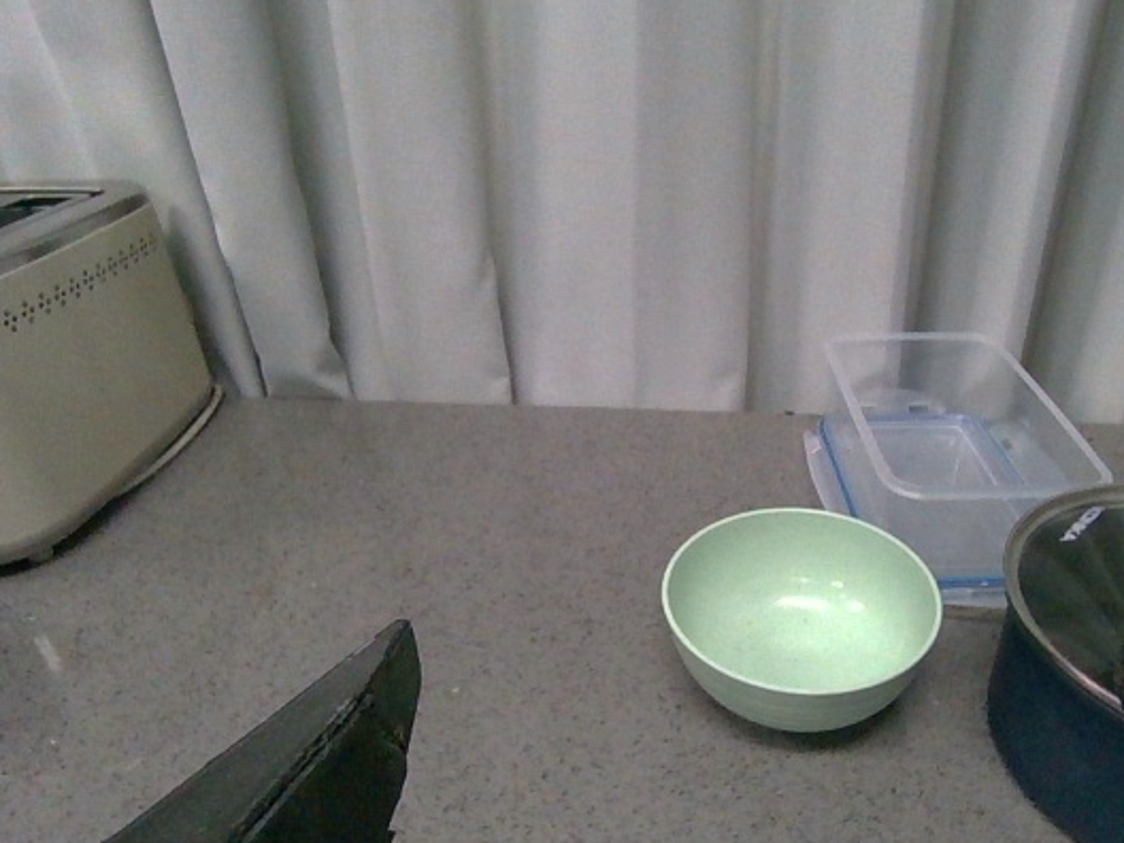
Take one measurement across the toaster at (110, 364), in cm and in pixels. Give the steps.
True size ≈ 23.2 cm
Edges: (110, 182), (110, 501)
Apparent size = 501 - 182 = 319 px
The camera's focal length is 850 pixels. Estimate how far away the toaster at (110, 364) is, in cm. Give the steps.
Depth = focal length * true size / apparent size = 850 * 23.2 / 319 = 61.8 cm
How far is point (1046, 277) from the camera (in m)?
0.66
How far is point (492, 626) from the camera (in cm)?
48.1
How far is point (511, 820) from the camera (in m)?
0.37
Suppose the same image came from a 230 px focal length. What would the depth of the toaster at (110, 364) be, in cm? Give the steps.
Depth = focal length * true size / apparent size = 230 * 23.2 / 319 = 16.7 cm
